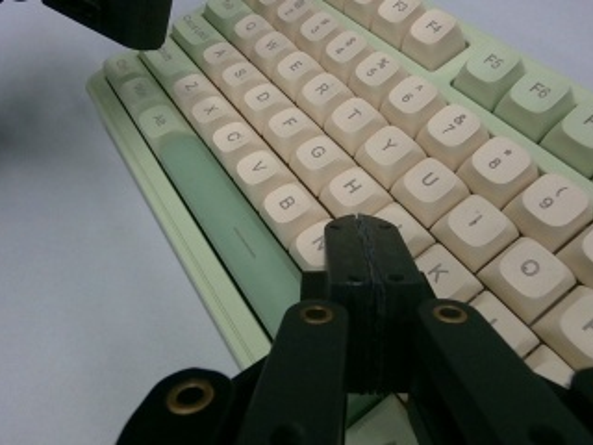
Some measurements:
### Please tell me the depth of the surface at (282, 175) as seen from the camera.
Roughly 13.7 centimetres from the viewpoint.

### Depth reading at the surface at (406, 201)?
Its depth is about 12.3 centimetres.

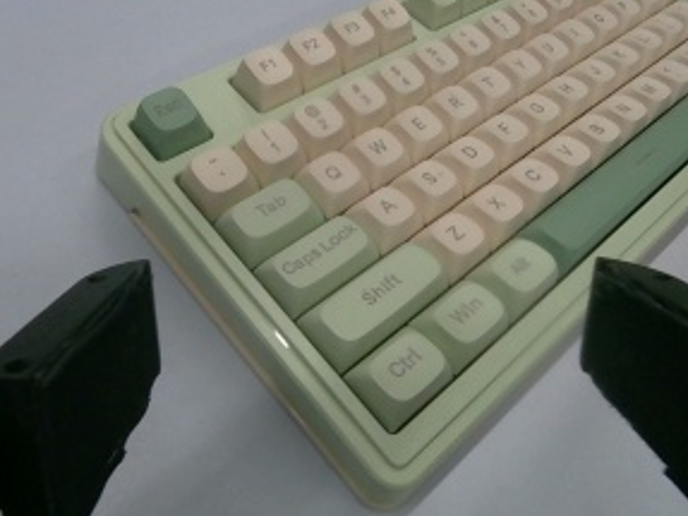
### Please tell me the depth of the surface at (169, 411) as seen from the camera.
Roughly 14.2 centimetres from the viewpoint.

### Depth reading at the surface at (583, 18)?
Its depth is about 22.4 centimetres.

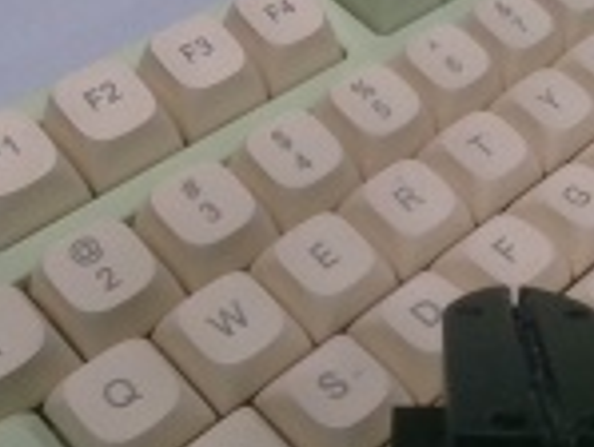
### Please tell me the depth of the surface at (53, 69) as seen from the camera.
Roughly 21.9 centimetres from the viewpoint.

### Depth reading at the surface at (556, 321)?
Its depth is about 8.6 centimetres.

